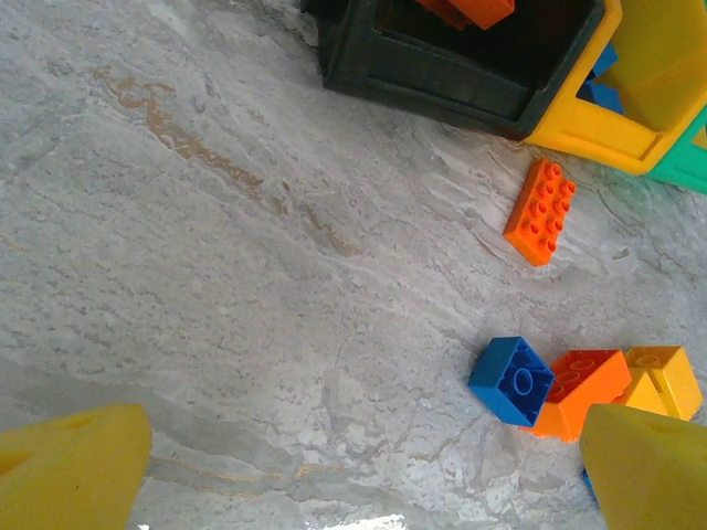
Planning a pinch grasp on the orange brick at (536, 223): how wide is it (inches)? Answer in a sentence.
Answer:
My estimate is 1.2 inches.
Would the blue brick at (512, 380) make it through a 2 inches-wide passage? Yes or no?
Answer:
yes
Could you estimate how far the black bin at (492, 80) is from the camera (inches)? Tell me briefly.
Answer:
8.1 inches or so.
